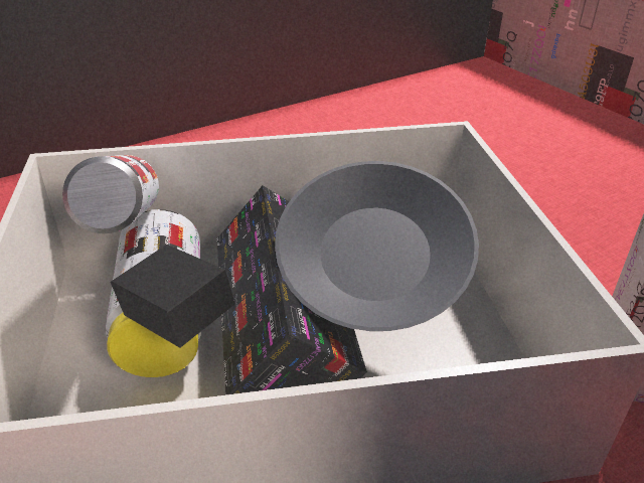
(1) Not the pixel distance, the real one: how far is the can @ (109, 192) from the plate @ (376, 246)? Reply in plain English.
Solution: The can @ (109, 192) and the plate @ (376, 246) are 197 mm apart.
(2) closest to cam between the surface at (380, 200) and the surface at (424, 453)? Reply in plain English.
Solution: Of the two, the surface at (380, 200) and the surface at (424, 453), the one nearest the camera is the surface at (424, 453).
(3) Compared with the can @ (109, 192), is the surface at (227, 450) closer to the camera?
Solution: Yes
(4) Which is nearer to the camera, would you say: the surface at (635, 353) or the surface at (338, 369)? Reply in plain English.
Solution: Of the surface at (635, 353) and the surface at (338, 369), the lower depth value goes to the surface at (635, 353).
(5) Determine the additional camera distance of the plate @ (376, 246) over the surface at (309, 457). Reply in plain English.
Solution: The front-to-back separation from the surface at (309, 457) back to the plate @ (376, 246) is 111 mm.
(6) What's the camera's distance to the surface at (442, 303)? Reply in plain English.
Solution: The camera depth at the surface at (442, 303) is 424 mm.
